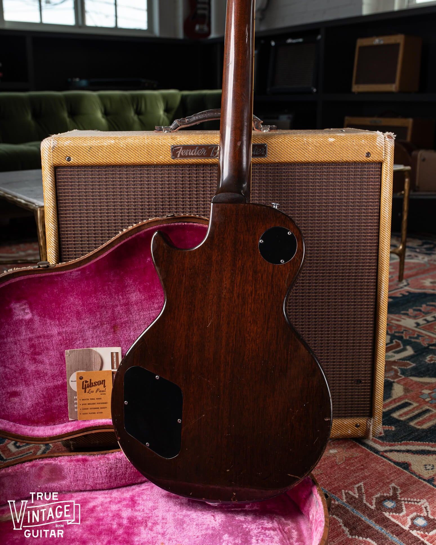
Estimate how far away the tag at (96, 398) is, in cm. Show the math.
Opposite edges: (94, 371), (94, 419)
True span ≈ 8.4 cm
Span in pixels = 419 - 371 = 48 px
Focal length ≈ 520 px
Depth = focal length · true span / span in pixels = 520 · 8.4 / 48 = 91.0 cm
